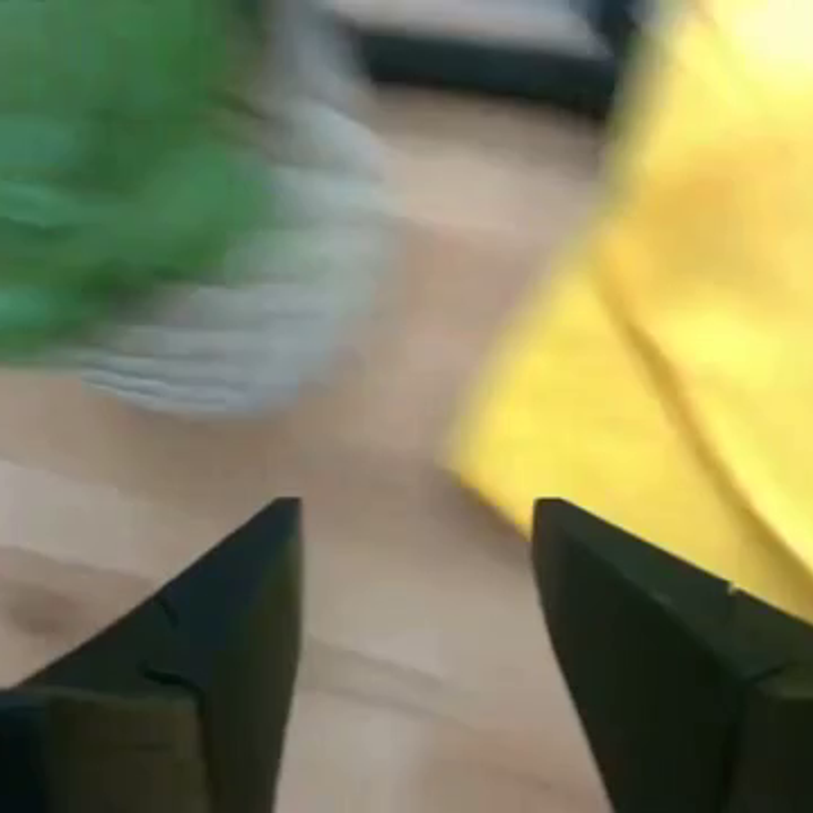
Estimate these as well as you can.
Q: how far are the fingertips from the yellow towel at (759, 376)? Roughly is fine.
From the end effector fingertips to the yellow towel at (759, 376) it is 7 inches.
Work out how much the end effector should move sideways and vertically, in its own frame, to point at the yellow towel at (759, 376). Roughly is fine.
The alignment correction needed for the yellow towel at (759, 376) in the tool frame is 5 inches right and 1 inch down.
